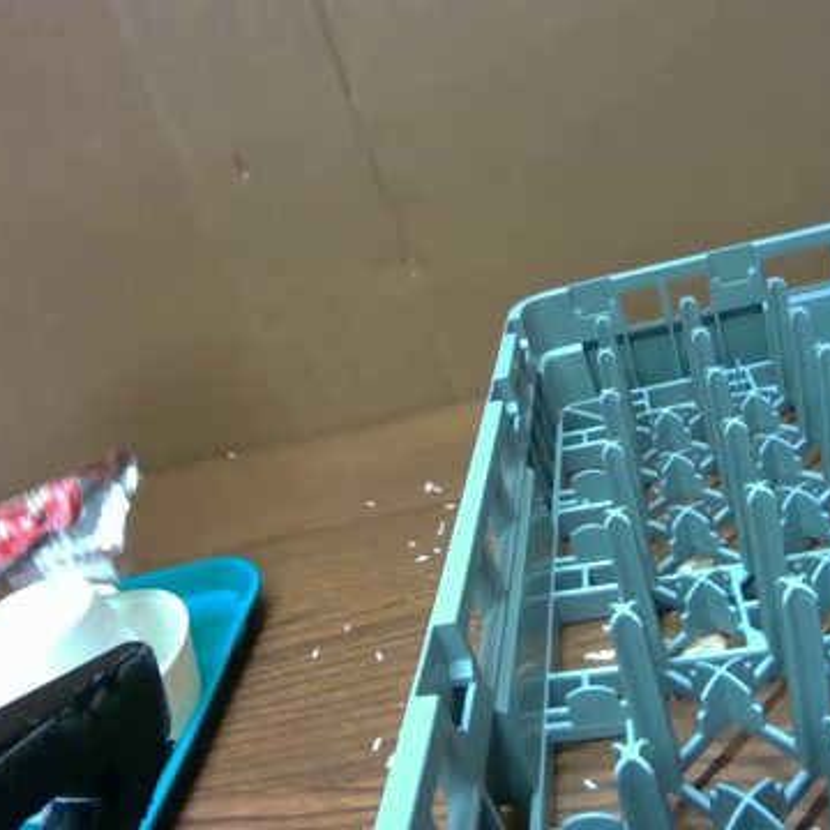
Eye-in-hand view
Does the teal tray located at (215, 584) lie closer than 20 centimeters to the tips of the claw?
no
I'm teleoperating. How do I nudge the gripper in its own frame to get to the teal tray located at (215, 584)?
19.5 centimeters to the left / 22.6 centimeters down / 31.3 centimeters forward
